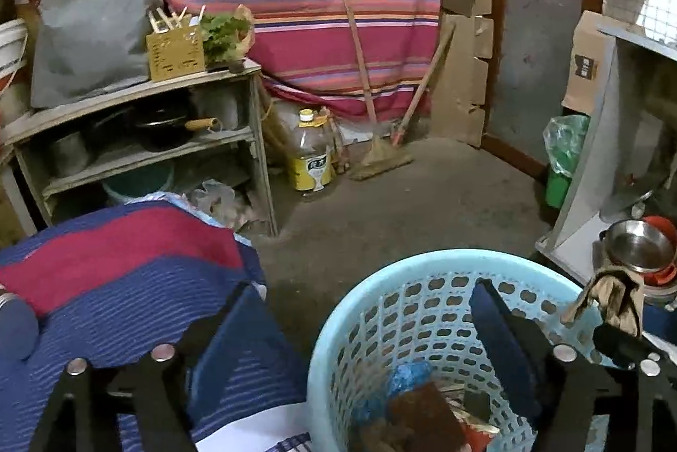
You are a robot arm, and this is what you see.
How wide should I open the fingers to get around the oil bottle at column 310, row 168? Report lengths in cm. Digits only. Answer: 13.4
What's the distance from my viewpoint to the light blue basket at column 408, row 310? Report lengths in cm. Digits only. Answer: 28.6
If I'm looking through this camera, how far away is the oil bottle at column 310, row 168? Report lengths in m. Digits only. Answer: 1.182
